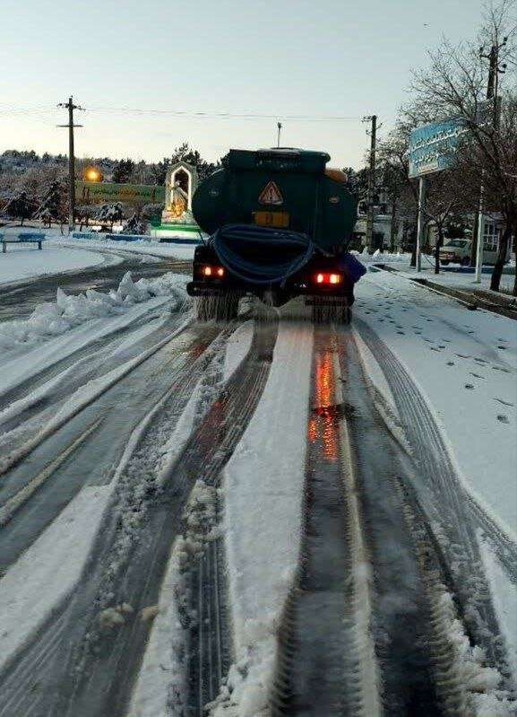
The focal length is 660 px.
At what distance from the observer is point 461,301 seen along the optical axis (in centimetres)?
1656

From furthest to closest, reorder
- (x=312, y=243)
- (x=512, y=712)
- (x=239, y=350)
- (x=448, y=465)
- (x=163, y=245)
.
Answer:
(x=163, y=245)
(x=312, y=243)
(x=239, y=350)
(x=448, y=465)
(x=512, y=712)

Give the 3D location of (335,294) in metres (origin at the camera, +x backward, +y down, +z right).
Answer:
(-10.34, -0.99, 1.20)

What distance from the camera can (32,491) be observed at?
12.6ft

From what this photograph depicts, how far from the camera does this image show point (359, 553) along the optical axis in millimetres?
3180

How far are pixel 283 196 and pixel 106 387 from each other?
18.6 feet

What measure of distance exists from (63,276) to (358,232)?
190ft

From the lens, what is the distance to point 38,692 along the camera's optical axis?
2.22m

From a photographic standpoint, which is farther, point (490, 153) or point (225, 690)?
point (490, 153)

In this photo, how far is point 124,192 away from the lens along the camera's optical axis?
70750 mm

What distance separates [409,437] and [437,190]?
93.6 ft

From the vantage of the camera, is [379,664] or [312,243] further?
[312,243]

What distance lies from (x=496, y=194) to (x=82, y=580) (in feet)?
52.7

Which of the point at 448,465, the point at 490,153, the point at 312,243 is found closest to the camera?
the point at 448,465

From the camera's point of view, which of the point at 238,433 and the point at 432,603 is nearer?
the point at 432,603

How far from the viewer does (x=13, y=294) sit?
46.7 feet

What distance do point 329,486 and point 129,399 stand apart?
97.9 inches

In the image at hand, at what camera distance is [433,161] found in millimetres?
23688

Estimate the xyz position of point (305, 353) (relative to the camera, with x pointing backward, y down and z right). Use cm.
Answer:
(-827, -7, 58)

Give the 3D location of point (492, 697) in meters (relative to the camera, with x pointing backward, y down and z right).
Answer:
(-2.22, 1.14, 0.78)

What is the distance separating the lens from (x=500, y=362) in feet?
28.1

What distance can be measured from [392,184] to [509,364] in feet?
153

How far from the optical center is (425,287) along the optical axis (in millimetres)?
20234
